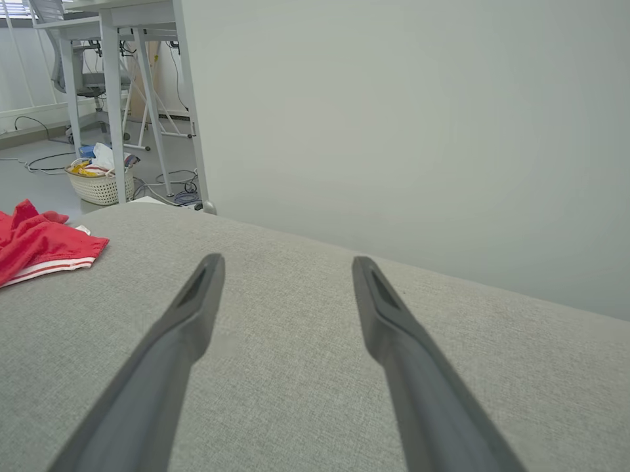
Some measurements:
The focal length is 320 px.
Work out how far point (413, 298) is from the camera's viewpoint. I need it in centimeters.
About 37.3 centimeters
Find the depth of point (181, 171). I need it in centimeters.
About 183.5 centimeters
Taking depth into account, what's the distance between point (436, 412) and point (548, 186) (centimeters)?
About 56.9 centimeters
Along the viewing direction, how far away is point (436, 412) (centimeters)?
About 6.5 centimeters
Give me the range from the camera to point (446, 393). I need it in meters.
About 0.067 meters
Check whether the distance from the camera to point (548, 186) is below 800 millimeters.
Yes
